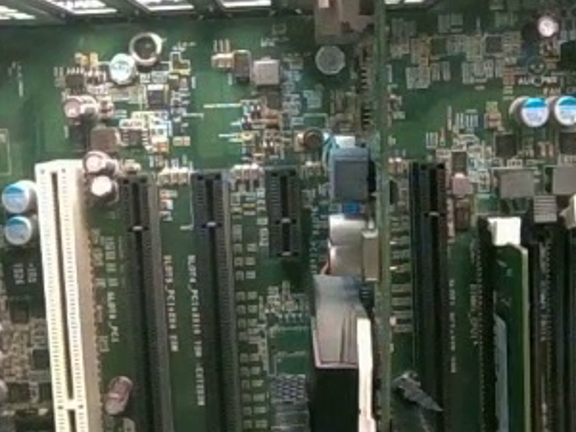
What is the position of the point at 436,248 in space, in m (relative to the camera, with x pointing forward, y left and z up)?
(0.214, -0.042, -0.009)

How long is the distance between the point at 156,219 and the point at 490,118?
0.099 metres

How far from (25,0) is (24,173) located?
2.29 inches

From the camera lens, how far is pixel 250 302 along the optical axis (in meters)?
0.222

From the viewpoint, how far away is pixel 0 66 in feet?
0.699

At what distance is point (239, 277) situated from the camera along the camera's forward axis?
0.725 ft

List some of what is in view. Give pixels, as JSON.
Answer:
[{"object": "gpu", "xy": [340, 409]}]

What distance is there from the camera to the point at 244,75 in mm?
212

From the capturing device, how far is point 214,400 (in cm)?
22.4

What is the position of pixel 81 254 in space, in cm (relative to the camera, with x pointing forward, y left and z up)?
(21.2, 5.7, -1.0)

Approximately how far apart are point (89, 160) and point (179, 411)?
7.8 cm

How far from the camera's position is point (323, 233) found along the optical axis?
0.715 ft

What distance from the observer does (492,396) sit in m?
0.221

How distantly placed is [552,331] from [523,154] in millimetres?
52

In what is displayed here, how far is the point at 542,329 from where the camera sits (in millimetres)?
220
